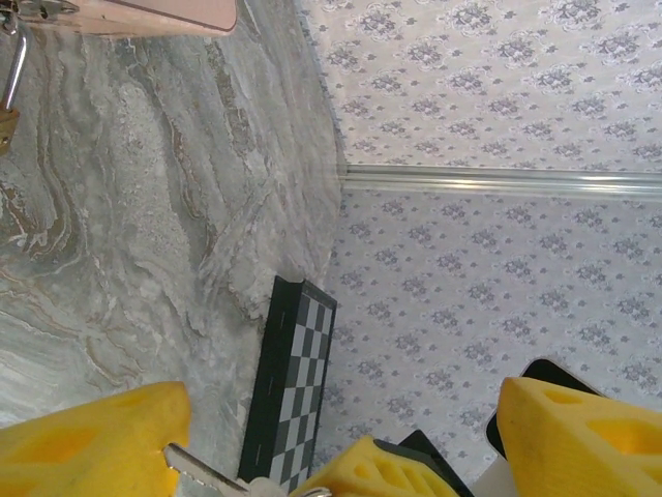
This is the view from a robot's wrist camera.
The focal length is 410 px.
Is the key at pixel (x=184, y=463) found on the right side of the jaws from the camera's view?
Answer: no
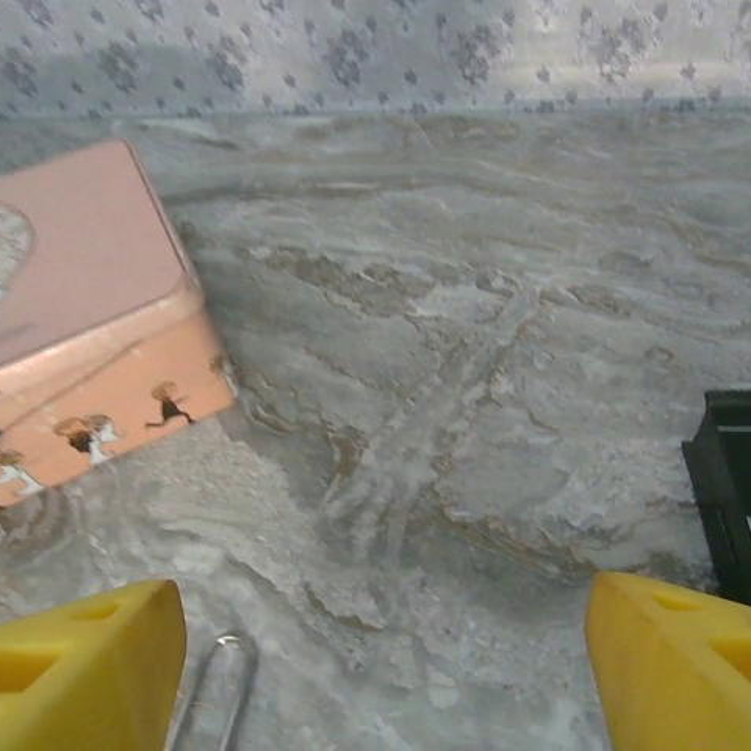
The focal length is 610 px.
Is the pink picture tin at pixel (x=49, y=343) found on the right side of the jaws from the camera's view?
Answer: no
